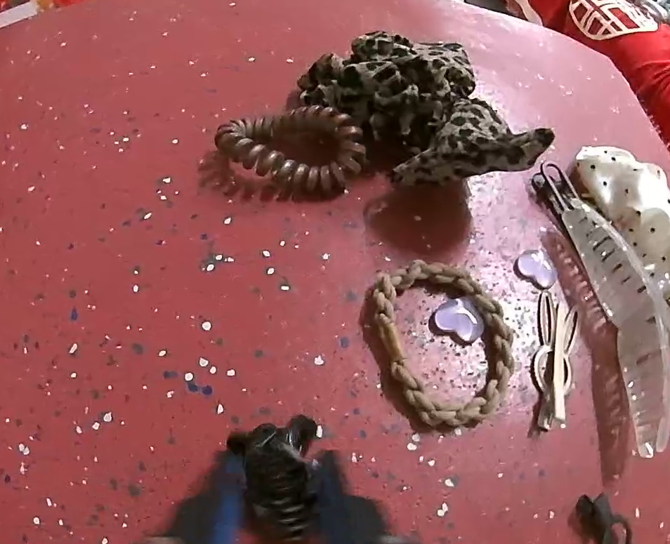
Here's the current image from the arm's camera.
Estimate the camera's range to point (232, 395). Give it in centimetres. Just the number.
12.8
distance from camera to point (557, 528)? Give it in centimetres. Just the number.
11.7
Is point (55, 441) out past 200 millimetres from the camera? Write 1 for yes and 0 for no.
0
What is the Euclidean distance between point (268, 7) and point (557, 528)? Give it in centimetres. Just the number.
33.0
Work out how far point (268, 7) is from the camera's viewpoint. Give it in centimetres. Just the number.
26.0
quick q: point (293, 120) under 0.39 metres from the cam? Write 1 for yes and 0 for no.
1
